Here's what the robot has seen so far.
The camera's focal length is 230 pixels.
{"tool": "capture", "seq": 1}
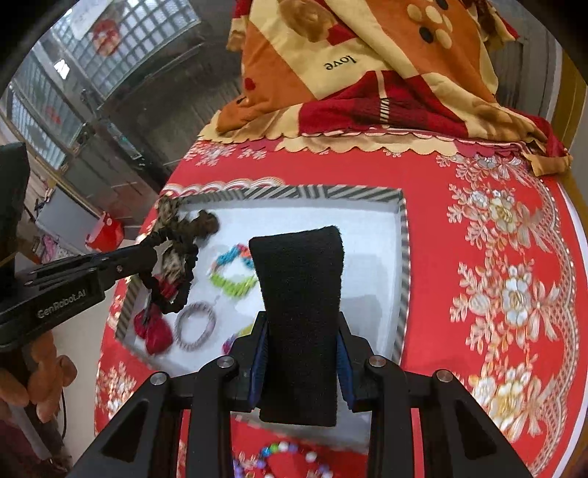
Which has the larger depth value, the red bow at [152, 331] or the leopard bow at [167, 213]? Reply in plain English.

Comparing the red bow at [152, 331] with the leopard bow at [167, 213], the object at greater depth is the leopard bow.

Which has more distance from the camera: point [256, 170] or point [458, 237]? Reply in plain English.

Between point [458, 237] and point [256, 170], the object deeper in the scene is point [256, 170].

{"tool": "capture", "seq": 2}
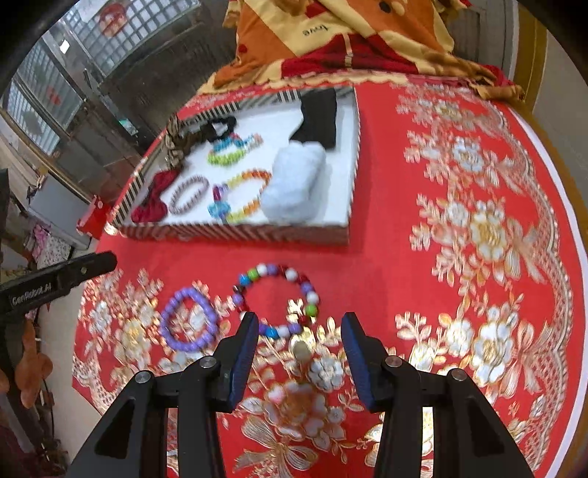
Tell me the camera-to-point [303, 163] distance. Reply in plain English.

Point [303, 163] sits 18.0 centimetres from the camera.

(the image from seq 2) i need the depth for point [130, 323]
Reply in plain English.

The depth of point [130, 323] is 21.8 centimetres.

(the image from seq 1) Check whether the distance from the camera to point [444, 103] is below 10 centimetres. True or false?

false

